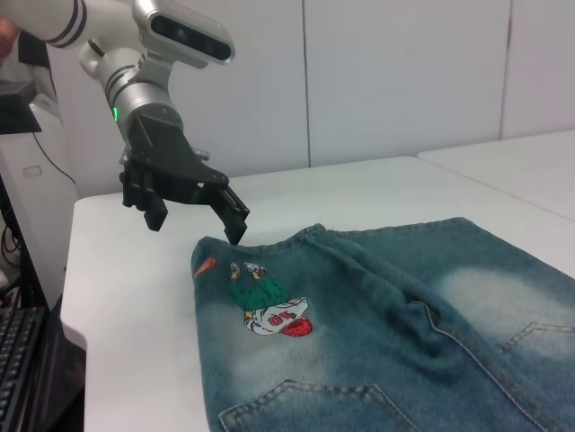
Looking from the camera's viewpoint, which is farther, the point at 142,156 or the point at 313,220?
the point at 313,220

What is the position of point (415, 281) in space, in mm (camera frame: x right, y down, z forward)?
(110, 57, 491)

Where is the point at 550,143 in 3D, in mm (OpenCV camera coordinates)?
(483, -139, 1033)

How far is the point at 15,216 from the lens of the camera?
1.623m

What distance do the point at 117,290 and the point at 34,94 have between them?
1.249 metres

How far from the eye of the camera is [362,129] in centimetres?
98.4

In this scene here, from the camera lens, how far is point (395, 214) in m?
0.731

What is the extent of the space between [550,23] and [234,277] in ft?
2.624

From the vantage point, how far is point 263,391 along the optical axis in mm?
394

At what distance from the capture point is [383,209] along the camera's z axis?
0.757 meters

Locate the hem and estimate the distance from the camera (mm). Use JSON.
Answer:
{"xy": [204, 333], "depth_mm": 455}

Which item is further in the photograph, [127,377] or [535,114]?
[535,114]

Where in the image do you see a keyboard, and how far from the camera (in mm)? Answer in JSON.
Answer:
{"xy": [18, 352], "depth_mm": 794}

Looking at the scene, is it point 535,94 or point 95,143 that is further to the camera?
point 535,94

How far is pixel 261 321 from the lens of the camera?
19.20 inches

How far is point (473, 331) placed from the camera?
0.424 m

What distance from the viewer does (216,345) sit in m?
0.442

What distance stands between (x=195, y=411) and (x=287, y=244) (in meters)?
0.273

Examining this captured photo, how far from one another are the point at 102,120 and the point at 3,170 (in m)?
0.862
